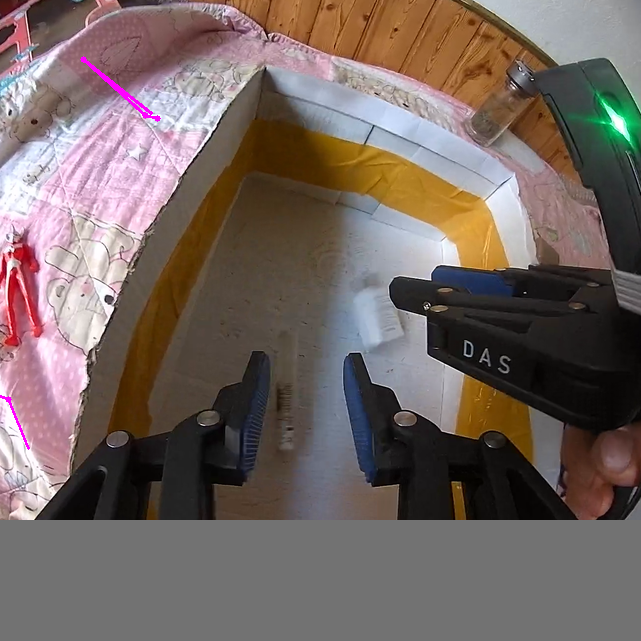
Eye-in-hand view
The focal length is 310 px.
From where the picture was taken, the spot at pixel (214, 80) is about 14.2 inches away.
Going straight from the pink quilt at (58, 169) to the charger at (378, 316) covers 14.2 inches.
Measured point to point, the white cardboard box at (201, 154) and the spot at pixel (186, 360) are 5.5 inches apart.
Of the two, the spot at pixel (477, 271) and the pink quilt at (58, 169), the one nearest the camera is the spot at pixel (477, 271).
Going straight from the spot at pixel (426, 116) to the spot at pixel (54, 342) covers 23.1 inches.
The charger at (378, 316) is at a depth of 9.4 inches.
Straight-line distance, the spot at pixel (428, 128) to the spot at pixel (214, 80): 12.5 inches.
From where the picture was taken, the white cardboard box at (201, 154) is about 5.1 inches away.
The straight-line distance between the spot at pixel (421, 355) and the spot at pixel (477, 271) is 4.4 inches.
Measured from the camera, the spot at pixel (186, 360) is 7.5 inches away.
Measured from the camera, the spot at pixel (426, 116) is 18.5 inches away.
